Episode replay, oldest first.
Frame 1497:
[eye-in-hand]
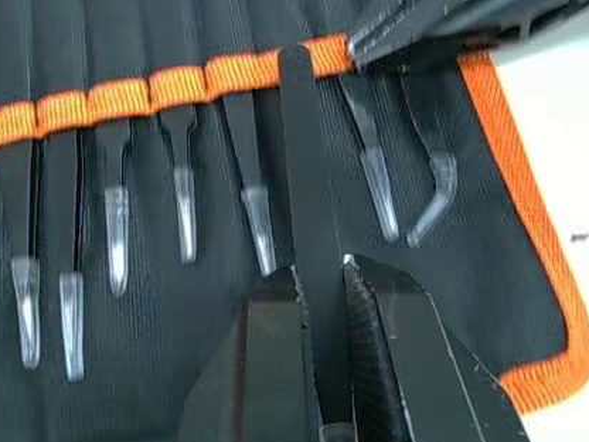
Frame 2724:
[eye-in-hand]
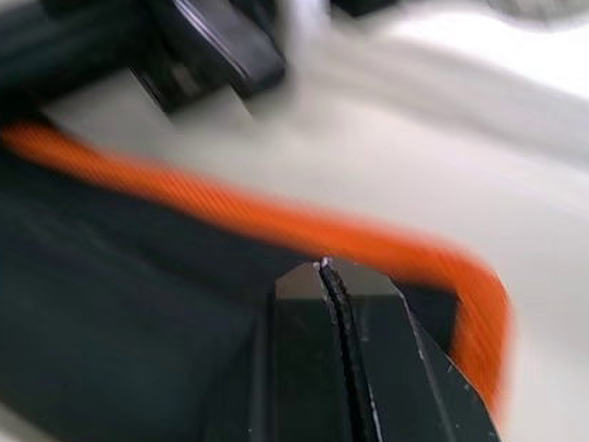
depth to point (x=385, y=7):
17 cm
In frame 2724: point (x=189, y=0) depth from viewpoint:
13 cm
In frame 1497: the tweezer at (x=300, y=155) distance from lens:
12 cm
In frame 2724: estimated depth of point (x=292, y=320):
7 cm
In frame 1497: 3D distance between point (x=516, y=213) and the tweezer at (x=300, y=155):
6 cm
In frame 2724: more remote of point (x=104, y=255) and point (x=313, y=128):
point (x=313, y=128)
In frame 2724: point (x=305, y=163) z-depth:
20 cm
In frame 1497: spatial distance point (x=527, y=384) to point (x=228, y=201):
8 cm
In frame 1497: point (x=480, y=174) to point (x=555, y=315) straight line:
4 cm
